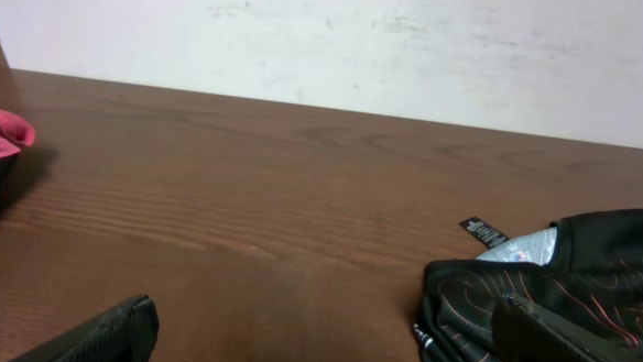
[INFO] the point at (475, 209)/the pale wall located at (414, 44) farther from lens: pale wall located at (414, 44)
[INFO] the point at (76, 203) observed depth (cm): 35
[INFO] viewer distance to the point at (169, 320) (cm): 26
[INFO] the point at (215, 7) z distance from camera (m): 0.53
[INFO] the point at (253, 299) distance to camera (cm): 28
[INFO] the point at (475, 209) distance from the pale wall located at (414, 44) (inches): 11
